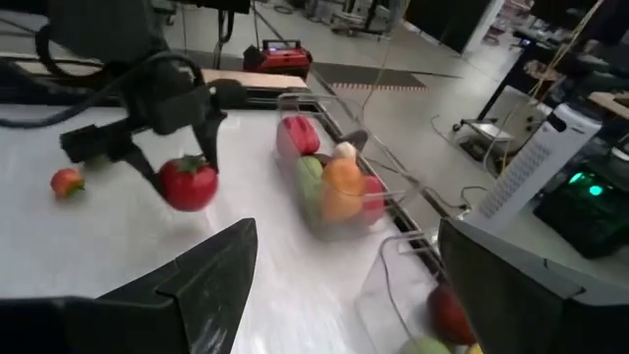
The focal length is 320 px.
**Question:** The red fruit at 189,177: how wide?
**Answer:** ~6.2 centimetres.

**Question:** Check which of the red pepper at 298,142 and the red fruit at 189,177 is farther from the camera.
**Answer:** The red pepper.

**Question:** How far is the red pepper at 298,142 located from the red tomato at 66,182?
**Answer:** ~32.3 centimetres.

